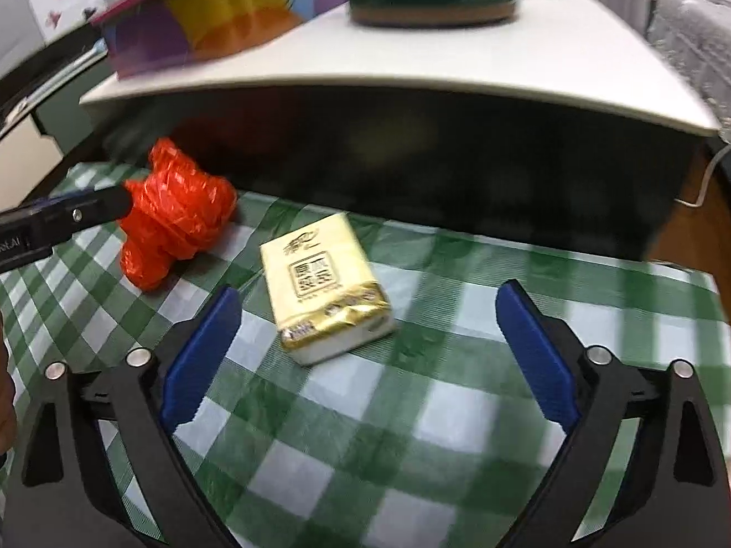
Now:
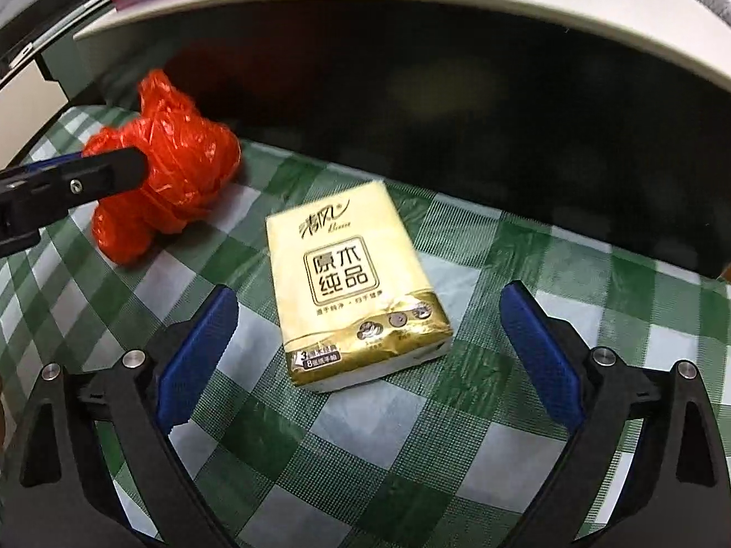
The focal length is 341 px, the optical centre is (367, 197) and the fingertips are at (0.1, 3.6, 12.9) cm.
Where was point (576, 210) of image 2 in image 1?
[494, 220]
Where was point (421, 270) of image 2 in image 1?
[370, 270]
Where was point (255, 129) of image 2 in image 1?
[247, 179]
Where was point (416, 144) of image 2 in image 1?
[373, 183]
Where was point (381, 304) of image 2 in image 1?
[341, 293]
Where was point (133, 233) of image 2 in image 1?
[154, 259]
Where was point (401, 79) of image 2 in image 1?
[357, 139]
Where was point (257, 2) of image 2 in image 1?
[240, 88]
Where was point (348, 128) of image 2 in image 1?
[319, 176]
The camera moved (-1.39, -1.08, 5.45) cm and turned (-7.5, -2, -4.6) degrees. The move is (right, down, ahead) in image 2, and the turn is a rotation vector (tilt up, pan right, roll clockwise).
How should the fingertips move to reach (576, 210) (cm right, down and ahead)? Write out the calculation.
Same point in image 1: (494, 220)
Lens distortion: too large to triangulate
Depth by eye ~ 13.1 cm
Right of the camera ~ 9.3 cm
Down from the camera ~ 0.6 cm
Offset = (right, down, depth) - fingertips = (9.3, 0.6, 13.1) - (0.1, 3.6, 12.9) = (9.2, -3.0, 0.2) cm
Between the fingers? no
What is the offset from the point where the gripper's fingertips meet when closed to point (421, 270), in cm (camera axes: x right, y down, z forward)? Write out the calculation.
Same point in image 1: (370, 270)
Lens distortion: small
With the camera's turn undone = (370, 270) rotated by (7.5, 2, 4.6) degrees = (378, 225)
Disparity in y = 225 - 270 = -45 px
Pixels from centre = 225 - 197 = 28 px
Depth = (focal length * move down - pixels from centre * move ahead) / disparity = (341 * (-1.08) - 28 * 5.45) / (-45) = (-368.28 - 152.6) / (-45) = -520.88 / (-45) = 11.6 cm
Right of the camera = (x - centre x) * depth / focal length = (421 - 367) * 11.6 / 341 = 1.8 cm
Down from the camera = (y - centre y) * depth / focal length = (270 - 197) * 11.6 / 341 = 2.5 cm
Offset = (right, down, depth) - fingertips = (1.8, 2.5, 11.6) - (0.1, 3.6, 12.9) = (1.7, -1.1, -1.3) cm
Between the fingers? maybe
